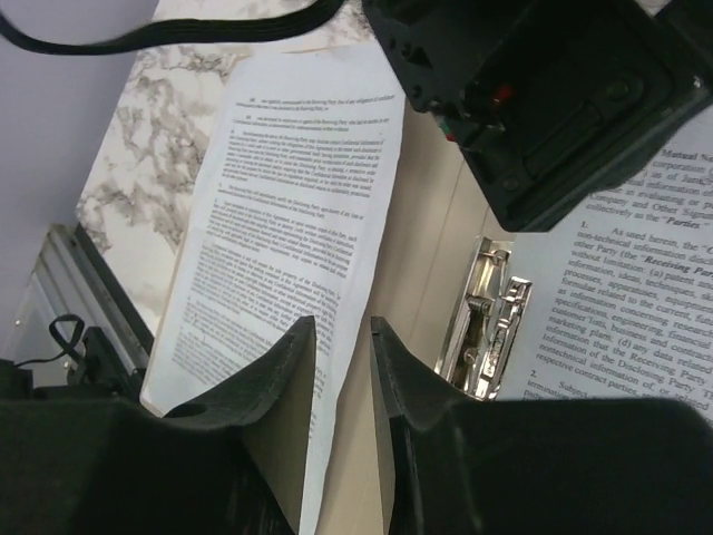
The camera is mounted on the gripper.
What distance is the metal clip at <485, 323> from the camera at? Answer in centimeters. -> Around 21.1cm
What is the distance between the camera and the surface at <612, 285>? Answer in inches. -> Around 7.2in
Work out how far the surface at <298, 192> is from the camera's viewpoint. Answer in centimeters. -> Around 30.0cm
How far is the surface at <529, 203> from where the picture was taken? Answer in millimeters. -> Around 108mm
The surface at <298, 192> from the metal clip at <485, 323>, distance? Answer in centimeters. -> Around 15.8cm
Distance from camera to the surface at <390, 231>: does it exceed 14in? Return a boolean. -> False
